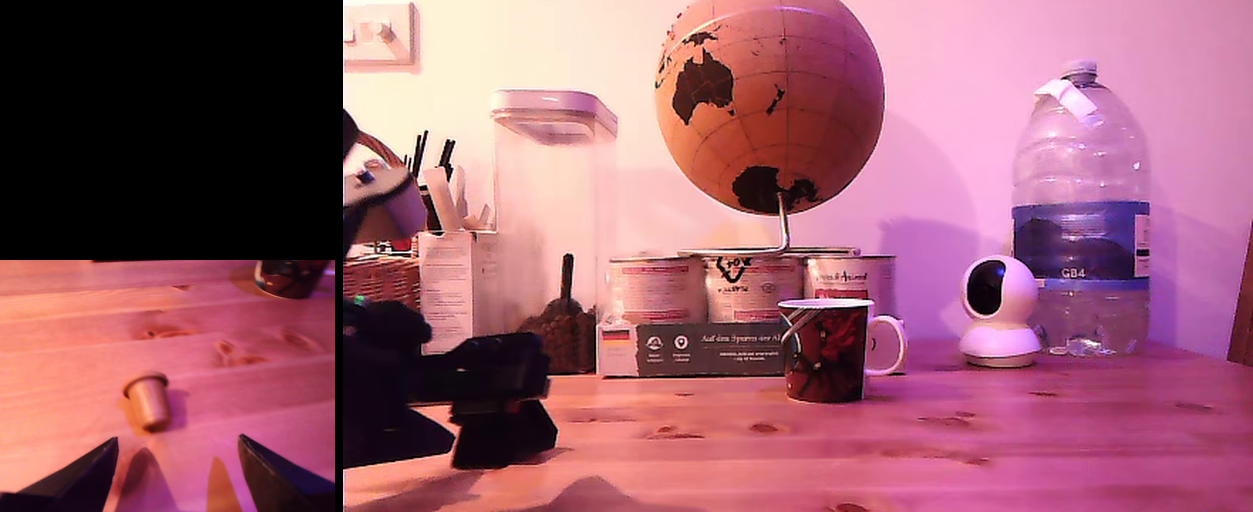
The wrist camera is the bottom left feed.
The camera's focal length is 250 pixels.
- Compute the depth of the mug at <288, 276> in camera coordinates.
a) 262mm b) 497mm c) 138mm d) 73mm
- a)
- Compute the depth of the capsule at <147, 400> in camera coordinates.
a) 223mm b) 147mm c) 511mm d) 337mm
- b)
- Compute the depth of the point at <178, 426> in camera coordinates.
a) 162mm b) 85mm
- a)
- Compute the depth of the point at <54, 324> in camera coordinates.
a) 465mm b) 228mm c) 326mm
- b)
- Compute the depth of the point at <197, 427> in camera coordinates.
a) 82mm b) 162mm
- b)
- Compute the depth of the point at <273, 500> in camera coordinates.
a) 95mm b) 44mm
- a)
